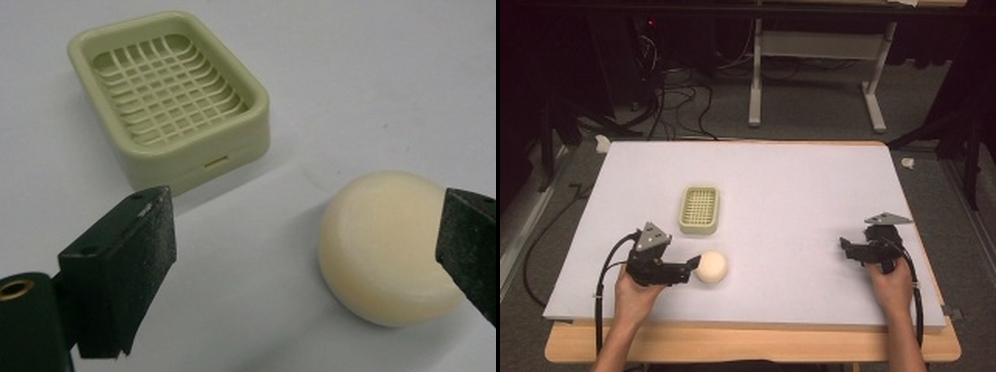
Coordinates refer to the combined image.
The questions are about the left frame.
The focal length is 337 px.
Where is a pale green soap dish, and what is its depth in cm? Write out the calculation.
Location: (171, 97)
Edges: (105, 128), (237, 62)
Apparent span = √((237 − 105)² + (128 − 62)²) = 148 px
Real span ≈ 8.4 cm
Distance from the camera = focal length × real span ÷ apparent span = 337 × 8.4 ÷ 148 = 19.1 cm
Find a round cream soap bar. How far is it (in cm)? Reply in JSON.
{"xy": [385, 247], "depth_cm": 13.5}
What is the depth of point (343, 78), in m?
0.25
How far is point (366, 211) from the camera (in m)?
0.14
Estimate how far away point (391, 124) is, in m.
0.23
